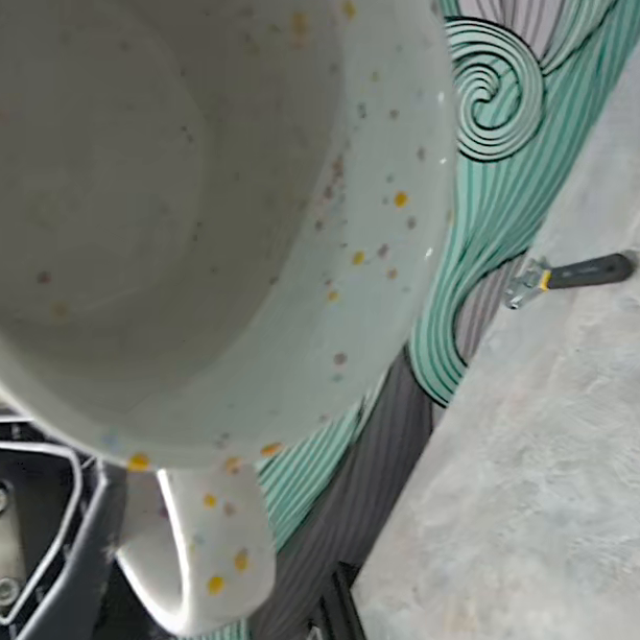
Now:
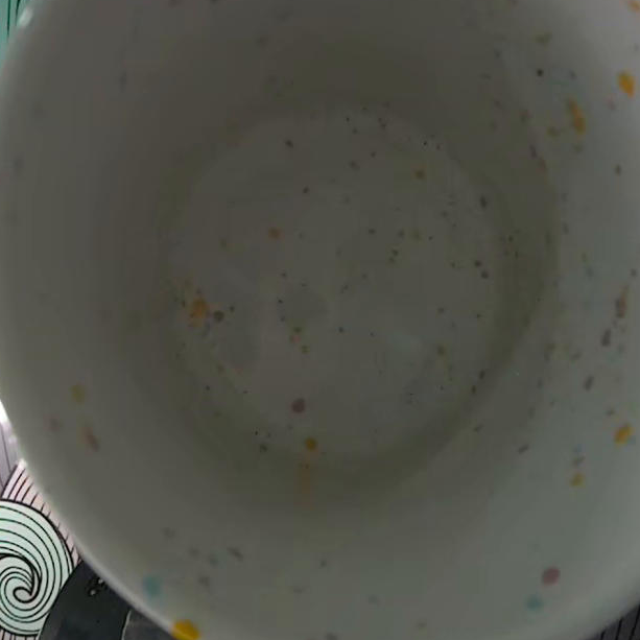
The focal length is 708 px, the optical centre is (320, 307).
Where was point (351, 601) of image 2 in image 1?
moved
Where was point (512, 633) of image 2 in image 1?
moved
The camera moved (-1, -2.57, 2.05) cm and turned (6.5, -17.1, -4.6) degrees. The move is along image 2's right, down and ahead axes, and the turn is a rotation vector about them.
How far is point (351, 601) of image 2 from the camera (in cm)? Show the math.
Same point in image 1: it moved, so can't triangulate
Estimated depth ≈ 8.6 cm
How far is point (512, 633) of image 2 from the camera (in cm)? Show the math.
Same point in image 1: it moved, so can't triangulate
Estimated depth ≈ 7.6 cm
